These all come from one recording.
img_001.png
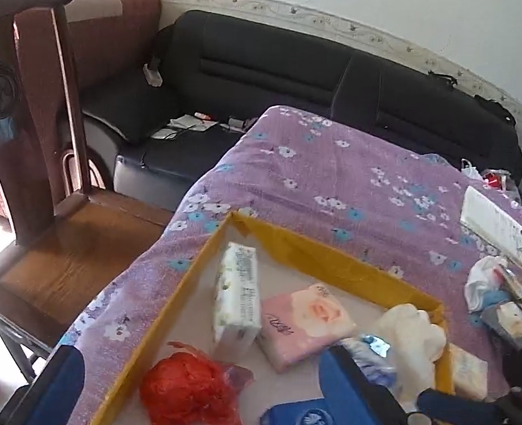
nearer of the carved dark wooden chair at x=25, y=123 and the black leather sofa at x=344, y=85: The carved dark wooden chair
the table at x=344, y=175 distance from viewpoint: 555 millimeters
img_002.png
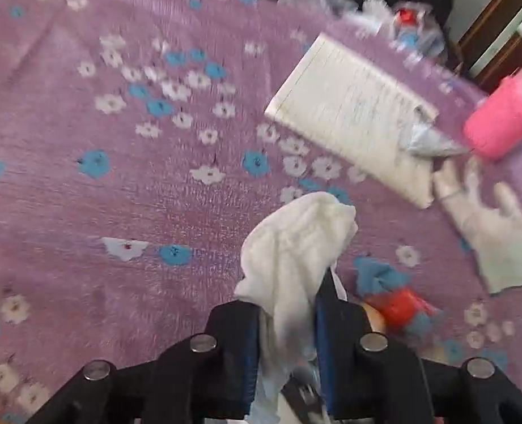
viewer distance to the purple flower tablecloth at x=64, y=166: 226 millimeters
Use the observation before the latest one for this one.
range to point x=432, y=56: 1490 millimeters
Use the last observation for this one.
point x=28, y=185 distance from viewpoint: 209 millimeters
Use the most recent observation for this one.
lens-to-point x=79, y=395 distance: 60 millimeters
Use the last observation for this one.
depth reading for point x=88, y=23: 302 millimeters
